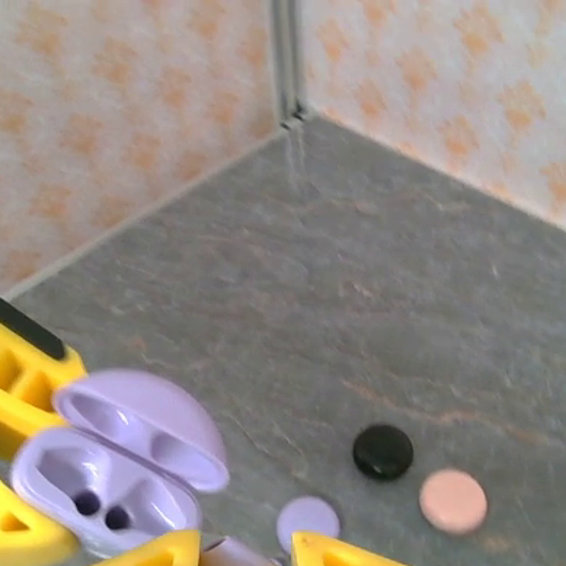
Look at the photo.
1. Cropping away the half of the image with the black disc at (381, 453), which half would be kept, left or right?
Left.
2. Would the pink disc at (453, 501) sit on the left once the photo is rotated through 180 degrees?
Yes.
